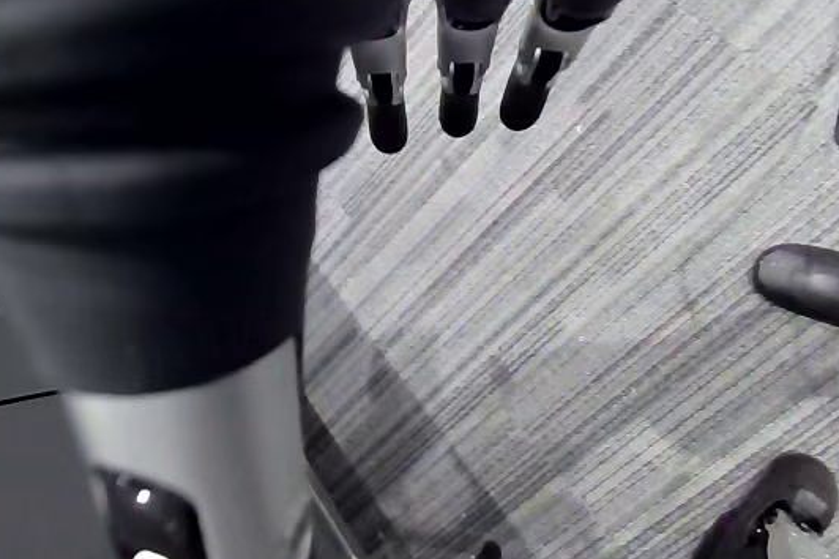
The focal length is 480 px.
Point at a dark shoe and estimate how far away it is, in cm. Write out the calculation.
Position in the image: (828, 288)
Endpoints: (820, 321), (837, 252)
Size in pixels = sqrt((837 - 820)**2 + (321 - 252)**2) = 71 px
Real size ~ 7.4 cm
Depth = focal length * real size / size in pixels = 480 * 7.4 / 71 = 50.0 cm
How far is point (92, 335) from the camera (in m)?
0.064
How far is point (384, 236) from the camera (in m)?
0.736
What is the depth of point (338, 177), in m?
0.780
